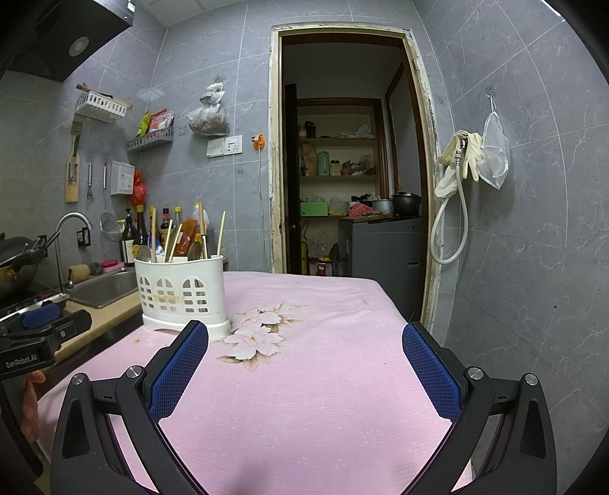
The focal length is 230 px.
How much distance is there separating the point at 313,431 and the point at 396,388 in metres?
0.104

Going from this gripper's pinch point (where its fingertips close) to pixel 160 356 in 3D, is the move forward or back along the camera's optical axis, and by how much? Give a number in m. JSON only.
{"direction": "back", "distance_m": 0.055}

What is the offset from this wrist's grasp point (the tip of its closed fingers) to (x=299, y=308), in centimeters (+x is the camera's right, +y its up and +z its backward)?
(-0.6, -7.2, -33.4)

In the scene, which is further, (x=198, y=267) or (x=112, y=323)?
(x=112, y=323)

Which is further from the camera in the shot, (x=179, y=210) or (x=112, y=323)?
(x=179, y=210)

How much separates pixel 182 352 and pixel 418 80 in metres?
1.311

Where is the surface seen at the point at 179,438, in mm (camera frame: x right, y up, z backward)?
(-111, -167, -140)

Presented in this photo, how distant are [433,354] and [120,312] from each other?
57.0cm

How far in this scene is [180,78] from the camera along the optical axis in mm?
879

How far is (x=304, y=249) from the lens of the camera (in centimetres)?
203.7

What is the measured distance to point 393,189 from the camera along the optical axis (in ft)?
6.521

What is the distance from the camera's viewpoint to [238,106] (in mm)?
895

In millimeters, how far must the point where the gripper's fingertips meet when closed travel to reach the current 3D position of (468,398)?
95

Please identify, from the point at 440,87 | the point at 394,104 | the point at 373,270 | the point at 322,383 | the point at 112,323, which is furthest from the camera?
the point at 394,104

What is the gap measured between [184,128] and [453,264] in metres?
1.437

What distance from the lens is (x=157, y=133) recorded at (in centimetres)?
83.4

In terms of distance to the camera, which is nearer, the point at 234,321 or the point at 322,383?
the point at 322,383

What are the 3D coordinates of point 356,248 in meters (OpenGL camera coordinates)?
(0.312, 0.034, -1.314)

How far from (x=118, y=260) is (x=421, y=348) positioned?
121.1 centimetres

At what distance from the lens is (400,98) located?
1.457 metres

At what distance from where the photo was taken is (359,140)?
6.677 feet

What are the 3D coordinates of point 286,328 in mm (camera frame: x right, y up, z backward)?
(-26, -125, -380)

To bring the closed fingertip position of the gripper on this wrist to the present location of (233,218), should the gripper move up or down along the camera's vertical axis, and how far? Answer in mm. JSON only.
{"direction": "up", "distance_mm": 194}

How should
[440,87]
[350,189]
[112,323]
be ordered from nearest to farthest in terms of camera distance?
[112,323] → [440,87] → [350,189]

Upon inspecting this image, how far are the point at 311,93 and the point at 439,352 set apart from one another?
8.157 ft

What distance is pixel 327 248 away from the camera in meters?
2.194

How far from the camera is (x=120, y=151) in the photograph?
0.816 meters
